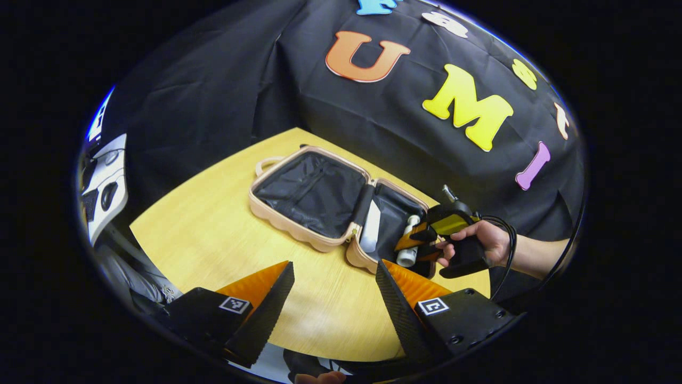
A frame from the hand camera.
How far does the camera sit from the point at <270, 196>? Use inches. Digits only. 12.2
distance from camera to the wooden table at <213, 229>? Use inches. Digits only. 9.8
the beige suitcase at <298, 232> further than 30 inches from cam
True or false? false
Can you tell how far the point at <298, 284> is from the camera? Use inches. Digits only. 9.9
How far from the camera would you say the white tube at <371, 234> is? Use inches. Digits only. 14.0
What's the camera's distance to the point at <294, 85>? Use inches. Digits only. 21.8
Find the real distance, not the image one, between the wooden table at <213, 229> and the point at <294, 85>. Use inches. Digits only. 26.4
